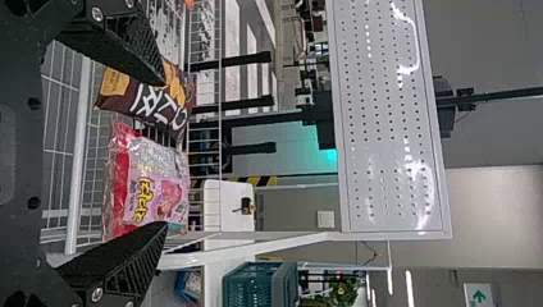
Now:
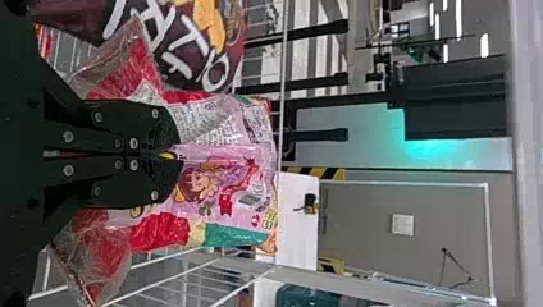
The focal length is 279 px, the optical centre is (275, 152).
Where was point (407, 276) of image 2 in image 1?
[331, 262]
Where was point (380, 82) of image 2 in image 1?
[308, 96]
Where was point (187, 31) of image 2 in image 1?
[167, 100]
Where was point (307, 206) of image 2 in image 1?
[244, 208]
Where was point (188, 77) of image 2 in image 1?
[165, 123]
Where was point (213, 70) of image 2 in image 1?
[178, 117]
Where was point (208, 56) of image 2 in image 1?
[176, 111]
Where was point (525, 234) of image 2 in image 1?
[340, 195]
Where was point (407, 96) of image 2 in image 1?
[316, 116]
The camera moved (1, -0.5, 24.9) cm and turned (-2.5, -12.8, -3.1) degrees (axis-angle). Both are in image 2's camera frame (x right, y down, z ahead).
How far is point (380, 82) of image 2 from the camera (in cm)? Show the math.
In image 1: (308, 96)
Lens distortion: small
Without the rotation = (308, 96) rotated by (2.5, 12.8, 3.1) degrees = (378, 83)
Shift in x = 378 − 380 = -2 px, too small to triangulate
Estimated depth ≈ 848.5 cm
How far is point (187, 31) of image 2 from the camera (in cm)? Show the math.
In image 1: (167, 100)
Lens distortion: small
Without the rotation = (167, 100) rotated by (2.5, 12.8, 3.1) degrees = (236, 87)
Shift in y = 87 − 31 = 56 px
Pixels from centre = 87 − 152 = -65 px
Depth = (focal length × move down − pixels from centre × move ahead) ÷ shift = (279 × (-0.5) − (-65) × 24.9) ÷ 56 = (-139.5 − (-1618.5)) ÷ 56 = 1479 ÷ 56 = 26.4 cm
